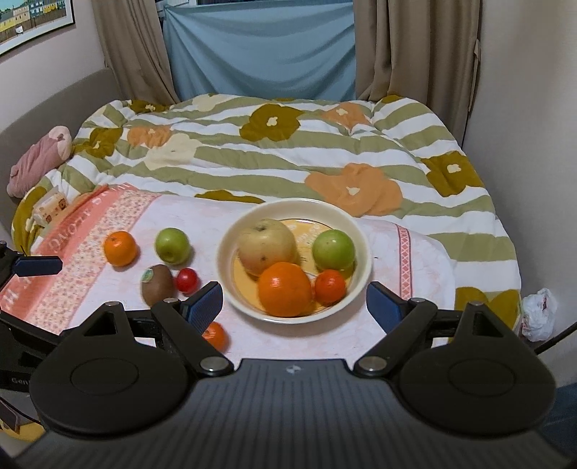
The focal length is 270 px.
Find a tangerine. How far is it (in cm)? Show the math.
Position in the image: (285, 290)
Opposite edges: (282, 261), (287, 317)
Apparent span = √((287 - 282)² + (317 - 261)²) = 56 px
Actual span ≈ 6.1 cm
Depth = focal length × actual span / apparent span = 270 × 6.1 / 56 = 29.4 cm
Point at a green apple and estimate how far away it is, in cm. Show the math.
Position in the image: (333, 248)
Opposite edges: (312, 249), (354, 249)
Apparent span = 354 - 312 = 42 px
Actual span ≈ 5.1 cm
Depth = focal length × actual span / apparent span = 270 × 5.1 / 42 = 32.8 cm
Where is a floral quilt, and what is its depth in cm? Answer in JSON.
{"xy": [383, 160], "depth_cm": 80.3}
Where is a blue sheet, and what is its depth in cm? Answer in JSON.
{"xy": [269, 49], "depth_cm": 129.3}
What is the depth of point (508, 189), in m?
0.80
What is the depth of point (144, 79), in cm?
134.4
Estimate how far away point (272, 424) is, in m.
0.04
